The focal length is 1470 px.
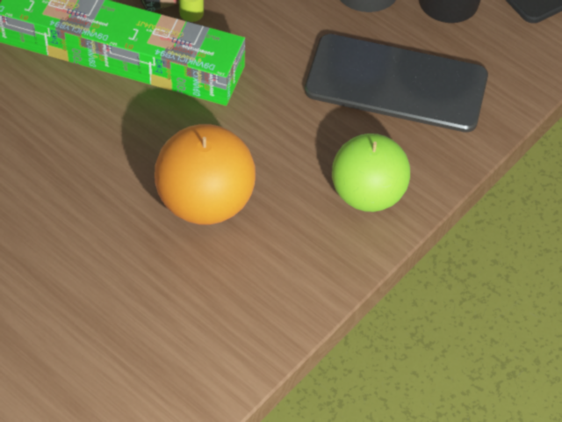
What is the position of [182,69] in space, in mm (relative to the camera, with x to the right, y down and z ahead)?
(-82, -118, 1224)

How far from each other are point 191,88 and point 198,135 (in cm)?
11.4

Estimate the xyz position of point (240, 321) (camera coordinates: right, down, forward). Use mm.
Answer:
(-31, 84, 1126)

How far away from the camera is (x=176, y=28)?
1242 mm

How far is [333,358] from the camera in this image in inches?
73.23

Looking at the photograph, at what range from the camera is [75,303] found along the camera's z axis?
1.131 m

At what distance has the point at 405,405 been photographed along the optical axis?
5.987 ft

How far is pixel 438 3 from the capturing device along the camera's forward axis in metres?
1.287

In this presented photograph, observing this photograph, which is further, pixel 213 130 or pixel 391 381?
pixel 391 381

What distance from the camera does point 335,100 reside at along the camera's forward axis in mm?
1244

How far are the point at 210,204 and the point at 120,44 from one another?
0.611ft

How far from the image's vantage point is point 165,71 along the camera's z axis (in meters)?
1.234

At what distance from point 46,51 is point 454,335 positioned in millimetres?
805

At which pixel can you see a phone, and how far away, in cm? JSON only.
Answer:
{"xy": [397, 83], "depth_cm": 125.5}

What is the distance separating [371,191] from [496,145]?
14.3 cm

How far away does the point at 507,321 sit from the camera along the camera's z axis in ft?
6.229

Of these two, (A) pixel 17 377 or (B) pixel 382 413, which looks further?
(B) pixel 382 413
